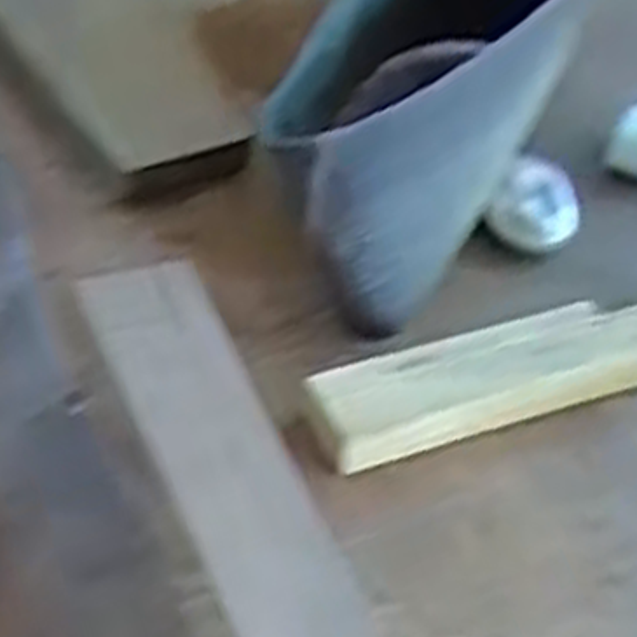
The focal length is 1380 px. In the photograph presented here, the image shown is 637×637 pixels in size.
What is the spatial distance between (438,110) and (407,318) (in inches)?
3.62

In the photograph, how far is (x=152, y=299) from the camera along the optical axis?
0.529 m

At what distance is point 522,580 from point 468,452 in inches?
2.55

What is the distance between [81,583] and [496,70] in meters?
0.277

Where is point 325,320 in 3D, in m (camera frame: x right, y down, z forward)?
(0.003, 0.001, 0.608)

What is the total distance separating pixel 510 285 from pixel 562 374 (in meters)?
0.066

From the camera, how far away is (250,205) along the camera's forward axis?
67.7 cm

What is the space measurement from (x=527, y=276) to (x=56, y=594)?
0.262 meters

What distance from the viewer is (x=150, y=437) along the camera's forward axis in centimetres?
49.8

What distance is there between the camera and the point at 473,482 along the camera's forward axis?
1.810 ft

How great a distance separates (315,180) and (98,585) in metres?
0.181

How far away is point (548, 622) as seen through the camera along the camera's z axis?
503mm

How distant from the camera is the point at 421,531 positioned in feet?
1.742

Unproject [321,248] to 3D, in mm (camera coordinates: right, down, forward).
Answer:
(1, -28, 564)

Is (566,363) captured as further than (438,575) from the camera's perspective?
Yes

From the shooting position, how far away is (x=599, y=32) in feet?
2.647

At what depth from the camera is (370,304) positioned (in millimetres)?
593

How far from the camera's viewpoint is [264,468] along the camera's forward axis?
1.560ft

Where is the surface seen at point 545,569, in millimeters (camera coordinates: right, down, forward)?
(85, 95, 520)
